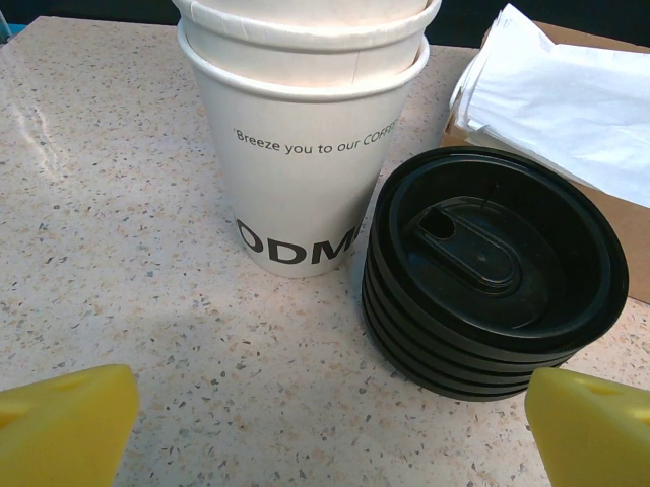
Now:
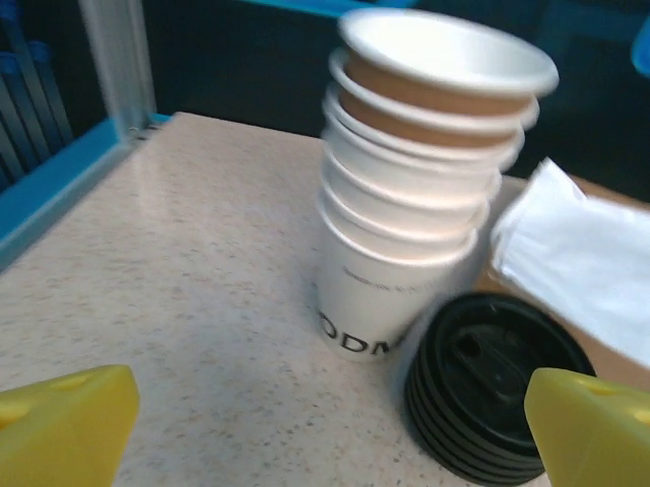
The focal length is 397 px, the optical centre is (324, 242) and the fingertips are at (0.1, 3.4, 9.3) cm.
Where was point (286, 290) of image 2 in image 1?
[197, 206]
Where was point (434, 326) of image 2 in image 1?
[384, 200]
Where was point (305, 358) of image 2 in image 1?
[228, 285]
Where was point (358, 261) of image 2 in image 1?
[250, 109]
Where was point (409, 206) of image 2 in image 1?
out of view
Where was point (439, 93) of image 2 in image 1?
out of view
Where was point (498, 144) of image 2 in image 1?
out of view
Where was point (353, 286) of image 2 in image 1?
[258, 159]
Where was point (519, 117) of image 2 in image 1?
out of view
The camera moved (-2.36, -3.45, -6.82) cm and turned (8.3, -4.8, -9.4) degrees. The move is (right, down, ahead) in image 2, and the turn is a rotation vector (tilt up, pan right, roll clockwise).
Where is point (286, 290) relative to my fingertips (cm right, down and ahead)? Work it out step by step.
Match in image 1: (197, 206)
Lens distortion: small
With the camera's turn undone = (197, 206) rotated by (-8.3, 4.8, 9.4) degrees = (236, 247)
Parallax in x = 236 − 286 = -50 px
Pixels from centre = 236 − 324 = -88 px
Depth = (focal length × move right − pixels from centre × move ahead) ÷ parallax = (397 × (-2.36) − (-88) × (-6.82)) ÷ (-50) = (-936.92 − 600.16) ÷ (-50) = -1537.08 ÷ (-50) = 30.7 cm
Right of the camera = (x − centre x) × depth ÷ focal length = (286 − 324) × 30.7 ÷ 397 = -2.9 cm
Down from the camera = (y − centre y) × depth ÷ focal length = (290 − 242) × 30.7 ÷ 397 = 3.7 cm
From the fingertips = (right, down, depth) − fingertips = (-2.9, 3.7, 30.7) − (0.1, 3.4, 9.3) = (-3.0, 0.3, 21.4) cm
Is that point where the fingertips would close? no
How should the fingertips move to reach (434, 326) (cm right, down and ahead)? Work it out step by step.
Match in image 1: (384, 200)
Lens distortion: small
With the camera's turn undone = (384, 200) rotated by (-8.3, 4.8, 9.4) degrees = (420, 270)
Parallax in y = 270 − 326 = -56 px
Pixels from centre = 270 − 242 = 28 px
Depth = (focal length × move down − pixels from centre × move ahead) ÷ parallax = (397 × (-3.45) − 28 × (-6.82)) ÷ (-56) = (-1369.65 − (-190.96)) ÷ (-56) = -1178.69 ÷ (-56) = 21.0 cm
Right of the camera = (x − centre x) × depth ÷ focal length = (434 − 324) × 21.0 ÷ 397 = 5.8 cm
Down from the camera = (y − centre y) × depth ÷ focal length = (326 − 242) × 21.0 ÷ 397 = 4.4 cm
From the fingertips = (right, down, depth) − fingertips = (5.8, 4.4, 21.0) − (0.1, 3.4, 9.3) = (5.7, 1.0, 11.7) cm
Is that point where the fingertips would close? no
